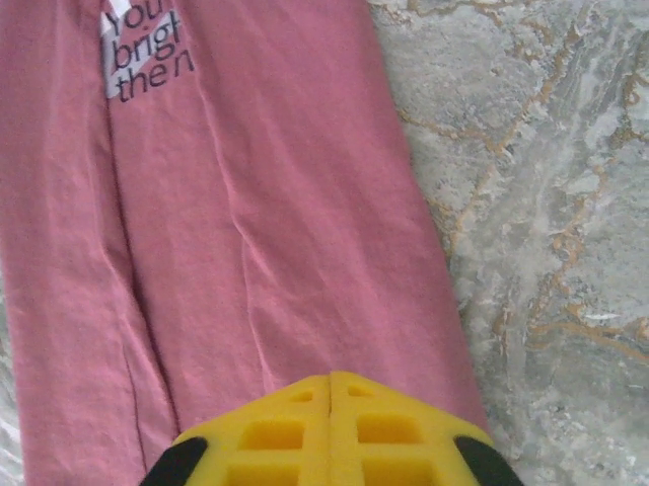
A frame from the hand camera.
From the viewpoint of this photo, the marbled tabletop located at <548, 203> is 15.3 centimeters away.
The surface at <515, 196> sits 15.6 centimeters from the camera.
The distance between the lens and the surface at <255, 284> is 18.9 centimeters.
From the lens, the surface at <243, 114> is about 19.8 centimeters away.
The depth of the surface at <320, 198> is 18.2 centimeters.
